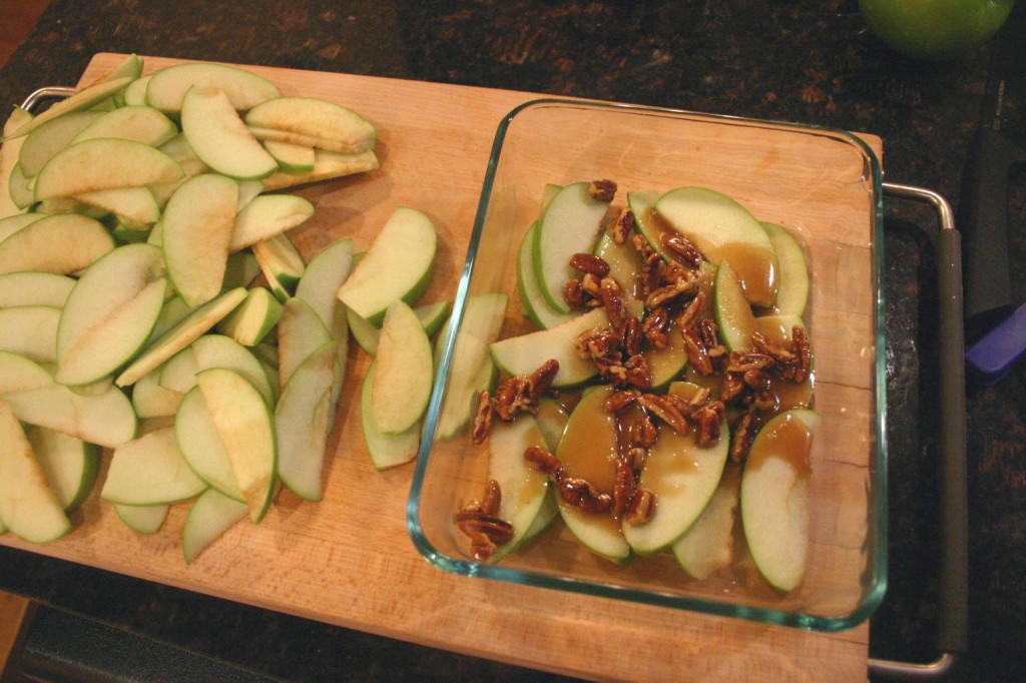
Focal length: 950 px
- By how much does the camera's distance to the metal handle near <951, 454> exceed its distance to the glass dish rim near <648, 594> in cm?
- 7.0 centimeters.
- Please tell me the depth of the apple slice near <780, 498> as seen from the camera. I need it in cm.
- 36.5 centimeters.
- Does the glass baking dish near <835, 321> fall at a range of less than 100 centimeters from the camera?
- Yes.
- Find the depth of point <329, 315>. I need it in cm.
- 44.4 centimeters.
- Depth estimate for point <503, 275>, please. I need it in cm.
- 44.2 centimeters.
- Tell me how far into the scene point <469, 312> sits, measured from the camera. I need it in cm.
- 40.3 centimeters.
